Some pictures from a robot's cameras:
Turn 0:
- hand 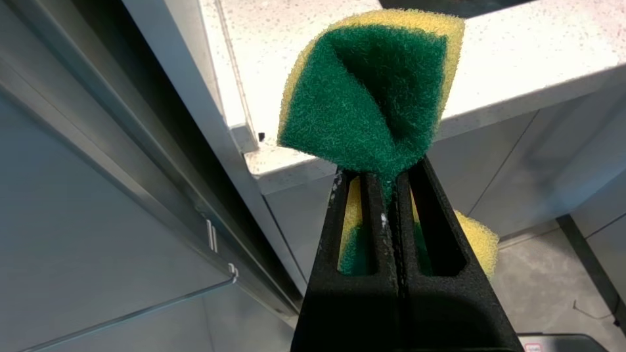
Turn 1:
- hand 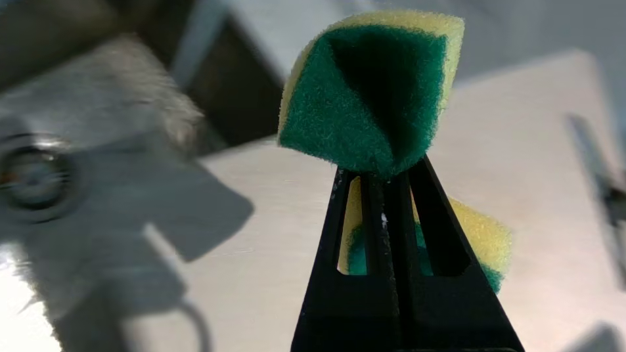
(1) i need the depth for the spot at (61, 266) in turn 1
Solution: Looks like 22.7 in.
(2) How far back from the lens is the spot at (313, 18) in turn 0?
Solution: Somewhere near 16.1 in.
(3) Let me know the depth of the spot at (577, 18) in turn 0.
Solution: Close to 15.3 in.
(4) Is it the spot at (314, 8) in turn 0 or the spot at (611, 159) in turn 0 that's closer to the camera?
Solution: The spot at (314, 8) in turn 0 is nearer the lens.
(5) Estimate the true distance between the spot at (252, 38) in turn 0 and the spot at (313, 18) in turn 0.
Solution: They're about 2.4 in apart.
